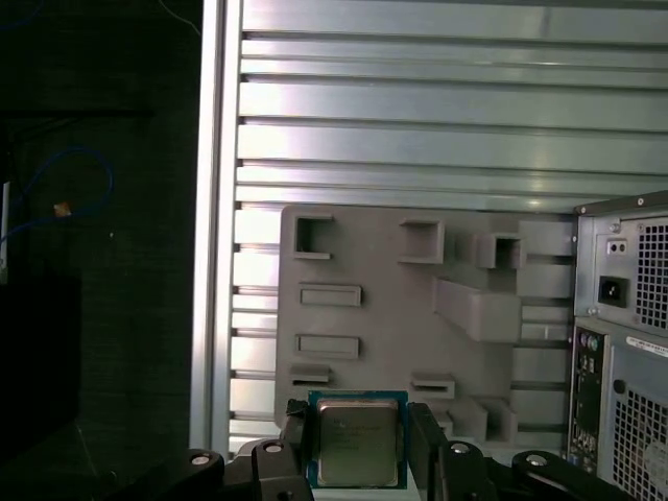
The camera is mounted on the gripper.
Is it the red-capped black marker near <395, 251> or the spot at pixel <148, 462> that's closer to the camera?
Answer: I don't see any red-capped black marker in this image.
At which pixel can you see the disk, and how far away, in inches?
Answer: The camera can't see the disk from here.
Work out how far the grey pocketed tray near <397, 314> is from the camera's viewpoint. Use inches.
Answer: Relative to the camera, the grey pocketed tray near <397, 314> sits at a depth of 14.9 inches.
How far back from the lens is the spot at pixel <514, 289> in inches?
Answer: Measured from the camera, the spot at pixel <514, 289> is 14.9 inches away.
Estimate how far the spot at pixel <53, 56> lies from the cpu near <357, 444> in the physical scene. Use inches.
Answer: The distance of the cpu near <357, 444> from the spot at pixel <53, 56> is about 60.1 inches.
